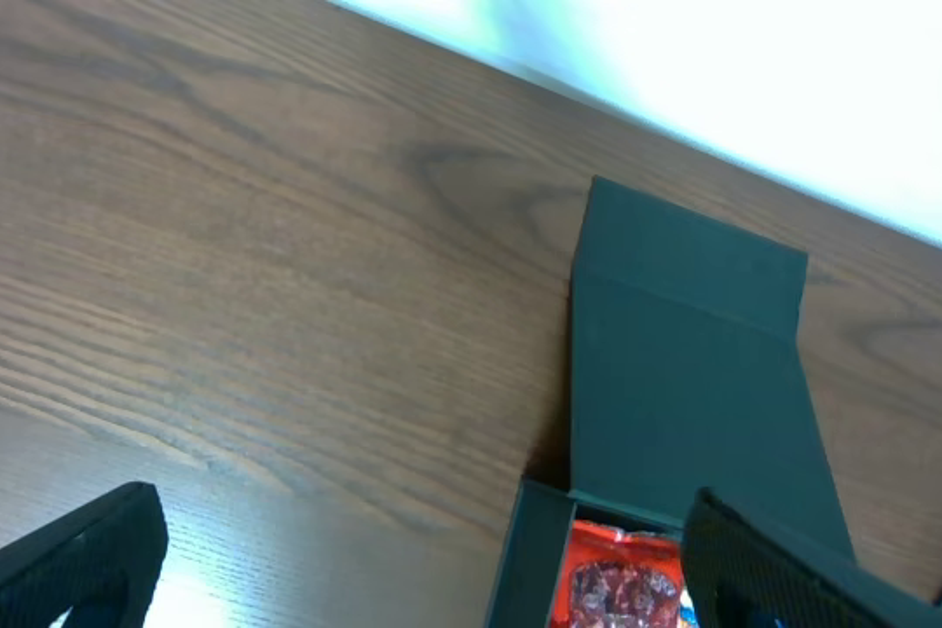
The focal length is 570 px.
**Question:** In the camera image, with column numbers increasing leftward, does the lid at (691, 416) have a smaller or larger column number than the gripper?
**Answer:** smaller

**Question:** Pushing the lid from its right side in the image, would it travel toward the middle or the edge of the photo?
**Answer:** the middle

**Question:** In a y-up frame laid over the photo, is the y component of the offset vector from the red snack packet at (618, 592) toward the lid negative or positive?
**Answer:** positive

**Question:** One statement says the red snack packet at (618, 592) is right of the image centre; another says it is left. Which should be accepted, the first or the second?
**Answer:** the first

